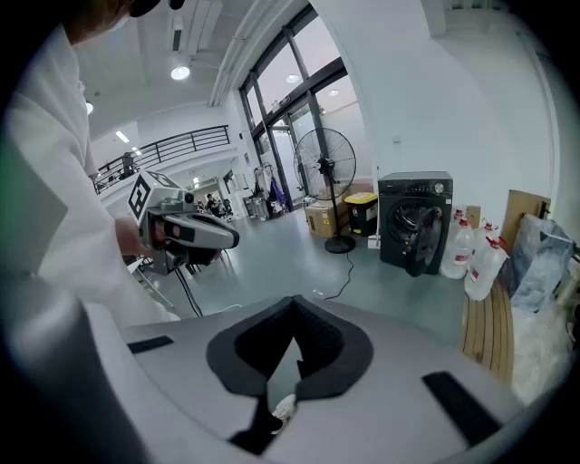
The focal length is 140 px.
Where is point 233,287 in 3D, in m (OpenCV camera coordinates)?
(-0.784, 0.732, 1.644)

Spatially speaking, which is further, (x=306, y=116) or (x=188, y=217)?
(x=306, y=116)

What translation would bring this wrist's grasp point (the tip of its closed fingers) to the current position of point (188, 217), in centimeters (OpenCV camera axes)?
(-15.1, -7.5, 7.2)

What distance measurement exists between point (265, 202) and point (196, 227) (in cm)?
384.8

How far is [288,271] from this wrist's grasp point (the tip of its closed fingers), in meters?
1.621

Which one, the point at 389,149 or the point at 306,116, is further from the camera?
the point at 306,116

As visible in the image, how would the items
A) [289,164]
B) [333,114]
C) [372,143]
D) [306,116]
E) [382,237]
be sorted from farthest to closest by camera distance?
1. [289,164]
2. [306,116]
3. [333,114]
4. [372,143]
5. [382,237]

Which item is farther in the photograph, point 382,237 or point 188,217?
point 382,237

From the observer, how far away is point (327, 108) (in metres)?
1.899

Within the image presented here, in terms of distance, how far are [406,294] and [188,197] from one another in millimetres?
1447

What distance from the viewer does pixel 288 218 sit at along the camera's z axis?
349.9cm

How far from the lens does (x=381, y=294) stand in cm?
98.9

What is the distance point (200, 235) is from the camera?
162mm

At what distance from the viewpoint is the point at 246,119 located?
3662mm

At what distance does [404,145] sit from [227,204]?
653.6 centimetres

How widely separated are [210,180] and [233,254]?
5252 mm

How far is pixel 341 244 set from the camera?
1.805 meters

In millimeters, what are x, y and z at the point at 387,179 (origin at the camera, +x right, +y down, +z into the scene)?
(769, -427, 948)

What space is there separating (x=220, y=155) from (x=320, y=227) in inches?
194.64

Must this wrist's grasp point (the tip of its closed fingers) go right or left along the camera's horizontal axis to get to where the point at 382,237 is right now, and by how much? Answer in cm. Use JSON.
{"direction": "right", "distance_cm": 89.2}

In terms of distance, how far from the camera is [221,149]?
436.4cm

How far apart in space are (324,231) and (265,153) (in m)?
3.305

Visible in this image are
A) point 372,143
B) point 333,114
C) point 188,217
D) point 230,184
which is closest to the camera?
point 188,217

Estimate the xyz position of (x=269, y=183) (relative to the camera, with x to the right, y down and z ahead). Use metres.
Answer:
(-0.649, -1.353, 3.652)

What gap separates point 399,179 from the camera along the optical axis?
0.868 metres

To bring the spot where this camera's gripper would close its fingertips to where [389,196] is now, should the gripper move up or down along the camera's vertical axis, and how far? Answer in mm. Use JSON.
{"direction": "up", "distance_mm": 355}

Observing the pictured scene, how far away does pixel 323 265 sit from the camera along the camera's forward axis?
157.6 cm
